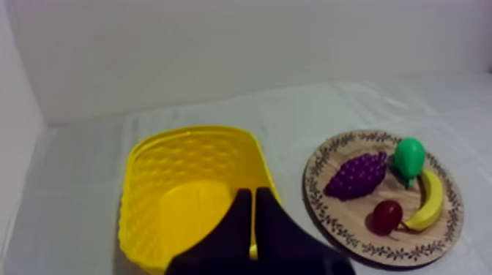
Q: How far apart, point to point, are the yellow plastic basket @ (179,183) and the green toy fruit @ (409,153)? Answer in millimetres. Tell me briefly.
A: I get 430 mm.
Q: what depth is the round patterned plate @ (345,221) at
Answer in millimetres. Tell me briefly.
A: It's roughly 422 mm from the lens.
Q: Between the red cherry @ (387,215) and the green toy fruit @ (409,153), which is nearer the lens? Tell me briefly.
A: The nearer one is the red cherry.
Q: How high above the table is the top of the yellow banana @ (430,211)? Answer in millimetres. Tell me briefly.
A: Its top is 39 mm up.
